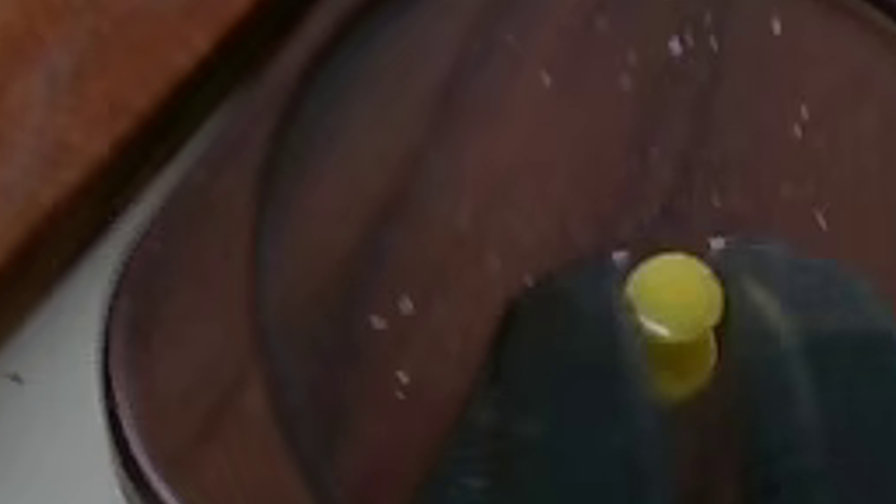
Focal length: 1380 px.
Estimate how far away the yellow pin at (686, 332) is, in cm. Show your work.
Physical size: about 1.0 cm
Opposite edges: (659, 252), (706, 388)
Apparent size = sqrt((706 - 659)^2 + (388 - 252)^2) = 144 px
Distance = focal length * physical size / apparent size = 1380 * 1.0 / 144 = 9.6 cm
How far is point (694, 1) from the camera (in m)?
0.143
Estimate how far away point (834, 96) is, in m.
0.142
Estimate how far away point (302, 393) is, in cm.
11.3
